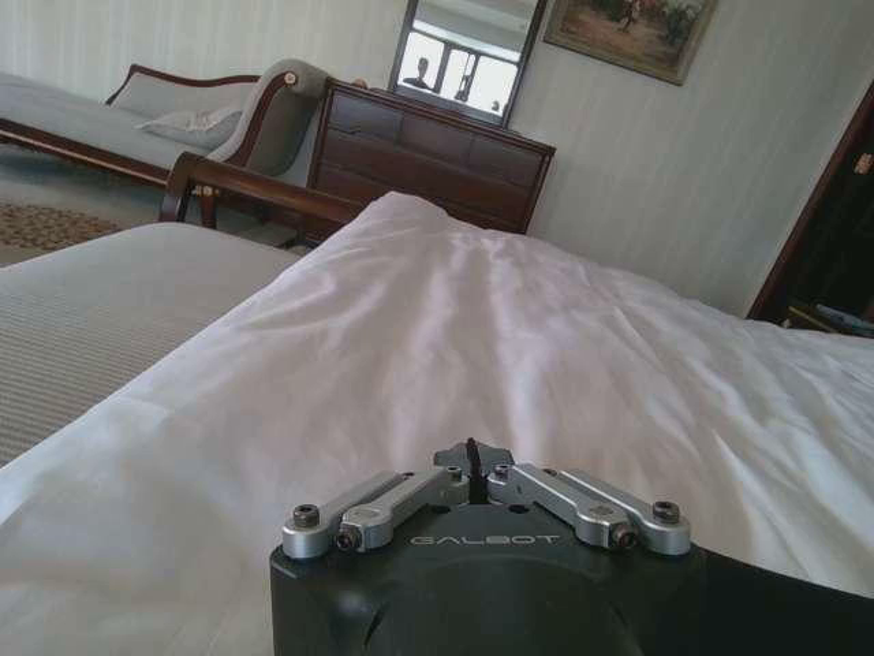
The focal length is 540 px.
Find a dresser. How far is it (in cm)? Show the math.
Pixel: (384, 142)
Opposite edges: (318, 135), (543, 183)
Span in the image = √((543 - 318)² + (183 - 135)²) = 230 px
Physical span ≈ 113.1 cm
Depth = focal length × physical span / span in the image = 540 × 113.1 / 230 = 265.5 cm
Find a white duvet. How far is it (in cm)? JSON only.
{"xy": [429, 331], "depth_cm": 54.4}
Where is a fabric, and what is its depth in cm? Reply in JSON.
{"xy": [96, 310], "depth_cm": 76.1}
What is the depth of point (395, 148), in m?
2.643
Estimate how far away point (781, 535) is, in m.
0.400
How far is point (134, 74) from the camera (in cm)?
293.2
